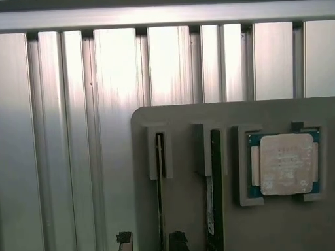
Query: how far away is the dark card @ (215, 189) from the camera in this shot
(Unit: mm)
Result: Looks like 172 millimeters.
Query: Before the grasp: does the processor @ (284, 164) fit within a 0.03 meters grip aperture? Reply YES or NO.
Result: NO
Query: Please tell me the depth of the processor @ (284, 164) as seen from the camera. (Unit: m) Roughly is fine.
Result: Looks like 0.18 meters.
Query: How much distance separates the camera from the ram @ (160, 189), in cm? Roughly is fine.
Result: About 18 centimeters from the camera.
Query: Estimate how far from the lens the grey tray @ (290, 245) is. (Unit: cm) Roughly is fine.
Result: I'd say 20 centimeters.
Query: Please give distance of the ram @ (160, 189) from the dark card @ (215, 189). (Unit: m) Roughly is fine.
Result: Around 0.04 meters, point to point.
